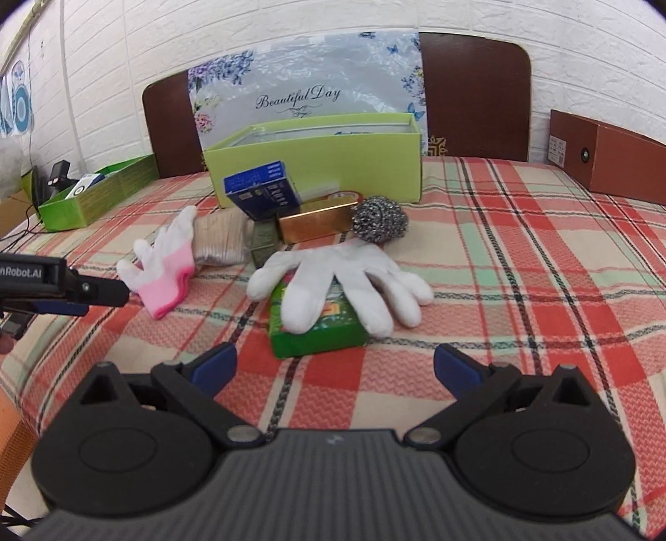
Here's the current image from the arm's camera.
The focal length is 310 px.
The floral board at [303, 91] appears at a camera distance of 51.4 cm.
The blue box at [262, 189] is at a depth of 26.0 cm.
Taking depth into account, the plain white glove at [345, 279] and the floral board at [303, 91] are 46.3 cm apart.
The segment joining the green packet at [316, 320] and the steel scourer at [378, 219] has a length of 11.7 cm.
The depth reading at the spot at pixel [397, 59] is 44.8 cm.
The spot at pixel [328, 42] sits 45.3 cm from the camera.
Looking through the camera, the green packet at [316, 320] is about 18.3 cm away.
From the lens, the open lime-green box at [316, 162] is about 35.1 cm away.
